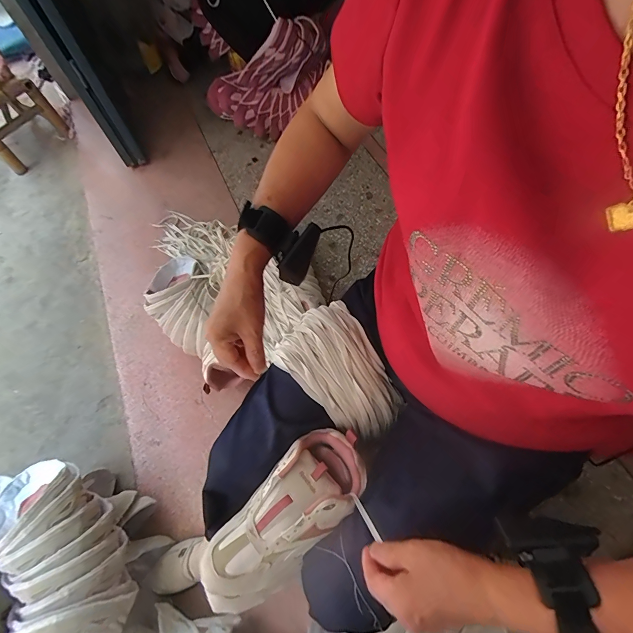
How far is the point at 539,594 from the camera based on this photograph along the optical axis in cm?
24.5

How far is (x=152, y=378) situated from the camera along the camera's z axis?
1.007 m

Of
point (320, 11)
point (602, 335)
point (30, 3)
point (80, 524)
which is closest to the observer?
point (602, 335)

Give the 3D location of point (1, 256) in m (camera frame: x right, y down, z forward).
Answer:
(-1.446, -0.277, 1.611)

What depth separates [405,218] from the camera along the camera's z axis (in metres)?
0.248

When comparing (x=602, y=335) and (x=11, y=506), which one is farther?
(x=11, y=506)

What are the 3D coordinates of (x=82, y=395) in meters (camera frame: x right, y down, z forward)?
(-0.716, 0.242, 1.072)

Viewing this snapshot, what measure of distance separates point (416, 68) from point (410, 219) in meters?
0.088

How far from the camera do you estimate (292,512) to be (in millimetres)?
420

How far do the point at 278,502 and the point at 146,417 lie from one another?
0.673m

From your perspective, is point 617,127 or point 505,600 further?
point 505,600

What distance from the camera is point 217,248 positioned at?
3.778ft

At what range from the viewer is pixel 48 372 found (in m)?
1.131

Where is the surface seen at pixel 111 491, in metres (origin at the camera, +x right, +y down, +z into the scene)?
(-0.509, 0.435, 0.873)

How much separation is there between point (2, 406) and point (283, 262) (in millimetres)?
1277

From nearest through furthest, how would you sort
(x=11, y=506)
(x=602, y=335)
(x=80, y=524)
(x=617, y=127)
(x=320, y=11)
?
(x=617, y=127)
(x=602, y=335)
(x=80, y=524)
(x=11, y=506)
(x=320, y=11)

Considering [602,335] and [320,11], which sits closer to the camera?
[602,335]

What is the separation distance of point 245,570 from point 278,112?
151.0 centimetres

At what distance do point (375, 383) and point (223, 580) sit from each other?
0.955 feet

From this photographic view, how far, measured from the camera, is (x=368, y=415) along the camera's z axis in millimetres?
467

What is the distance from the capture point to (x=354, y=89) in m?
0.292

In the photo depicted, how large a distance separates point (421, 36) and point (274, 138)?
1.383 meters

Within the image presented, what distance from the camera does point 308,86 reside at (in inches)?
55.72
